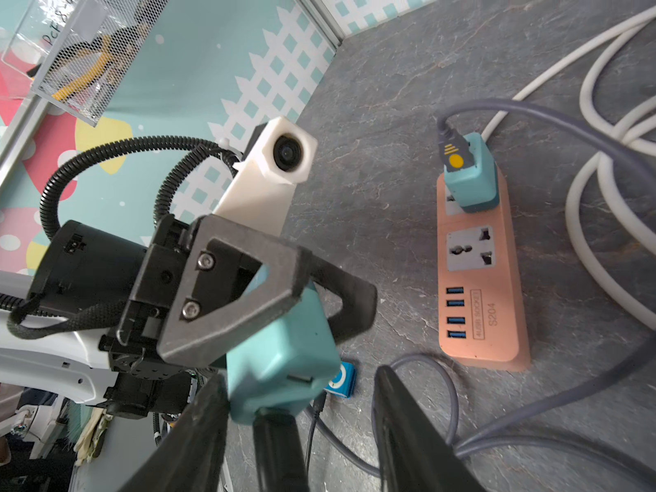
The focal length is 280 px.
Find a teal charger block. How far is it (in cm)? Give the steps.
Position in the image: (282, 366)
Endpoints: (256, 332), (313, 398)
Span in pixels = √((313 − 256)² + (398 − 332)²) = 87 px
Physical span ≈ 2.9 cm
Depth = focal length × physical span ÷ span in pixels = 280 × 2.9 ÷ 87 = 9.3 cm
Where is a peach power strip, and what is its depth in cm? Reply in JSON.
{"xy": [481, 308], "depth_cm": 19.7}
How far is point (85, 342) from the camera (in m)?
0.217
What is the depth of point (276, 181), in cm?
17.3
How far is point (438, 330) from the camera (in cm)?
24.1
